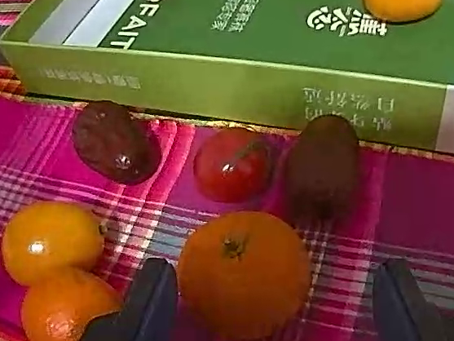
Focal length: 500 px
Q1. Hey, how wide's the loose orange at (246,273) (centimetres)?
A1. 3.9 cm

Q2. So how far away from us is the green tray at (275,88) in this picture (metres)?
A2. 0.186 m

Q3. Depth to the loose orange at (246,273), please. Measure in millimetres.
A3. 137 mm

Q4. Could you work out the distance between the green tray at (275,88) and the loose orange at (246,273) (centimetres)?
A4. 7.6 cm

